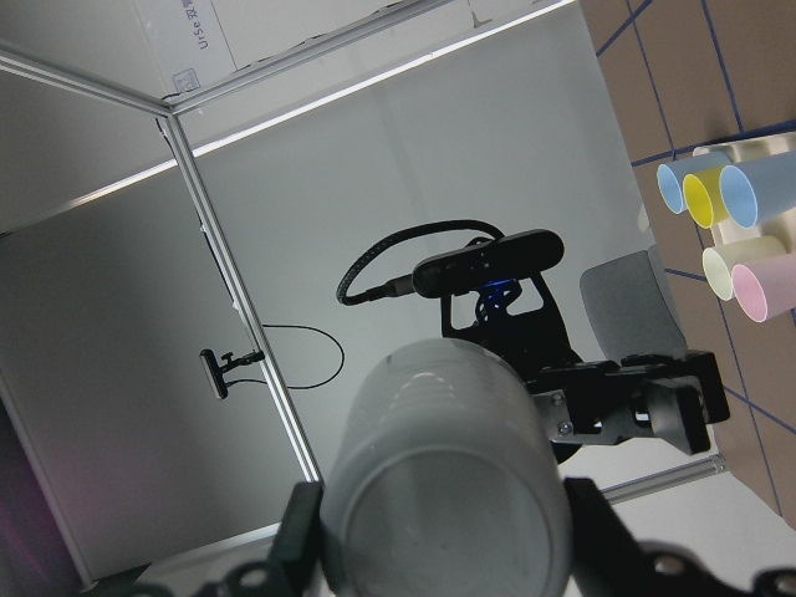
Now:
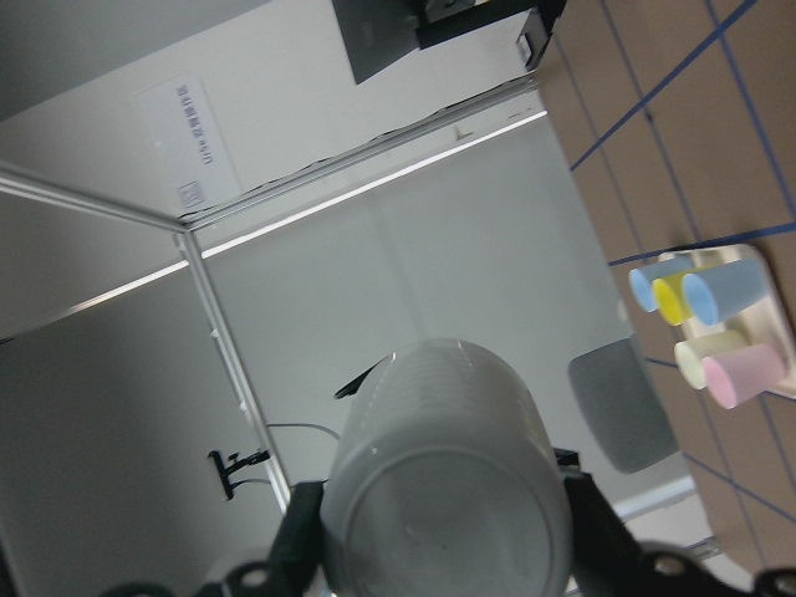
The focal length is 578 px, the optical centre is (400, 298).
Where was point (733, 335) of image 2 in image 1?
[769, 241]
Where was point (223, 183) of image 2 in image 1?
[220, 71]
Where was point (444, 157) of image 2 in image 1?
[460, 46]
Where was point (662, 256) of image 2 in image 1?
[696, 151]
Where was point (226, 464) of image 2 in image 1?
[220, 363]
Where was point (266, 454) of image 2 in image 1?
[261, 355]
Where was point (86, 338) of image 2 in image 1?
[84, 236]
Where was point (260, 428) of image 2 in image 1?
[254, 328]
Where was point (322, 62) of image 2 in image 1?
out of view
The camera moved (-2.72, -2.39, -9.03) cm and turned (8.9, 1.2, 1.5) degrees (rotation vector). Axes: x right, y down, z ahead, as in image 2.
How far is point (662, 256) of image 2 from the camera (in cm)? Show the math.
In image 1: (696, 151)
Lens distortion: small
Without the rotation = (696, 151) rotated by (-8.9, -1.2, -1.5) degrees = (670, 237)
Shift in y = 237 - 256 = -19 px
Pixels from centre = 237 - 298 = -61 px
Depth = (focal length * move down - pixels from centre * move ahead) / shift = (578 * (-2.39) - (-61) * (-9.03)) / (-19) = (-1381.42 - 550.83) / (-19) = -1932.25 / (-19) = 101.7 cm
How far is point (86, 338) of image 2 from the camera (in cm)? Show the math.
In image 1: (84, 236)
Lens distortion: small
Without the rotation = (84, 236) rotated by (-8.9, -1.2, -1.5) degrees = (69, 334)
Shift in x = 69 - 86 = -17 px
Pixels from centre = 69 - 400 = -331 px
Depth = (focal length * move right - pixels from centre * move ahead) / shift = (578 * (-2.72) - (-331) * (-9.03)) / (-17) = (-1572.16 - 2988.93) / (-17) = -4561.09 / (-17) = 268.3 cm
